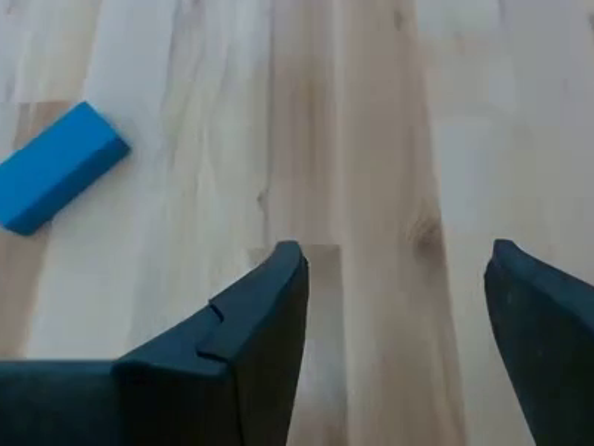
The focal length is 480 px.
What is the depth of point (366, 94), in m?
0.233
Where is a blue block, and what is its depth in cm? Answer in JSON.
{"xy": [52, 169], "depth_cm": 21.1}
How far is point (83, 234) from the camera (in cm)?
21.1
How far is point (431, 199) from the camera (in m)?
0.209
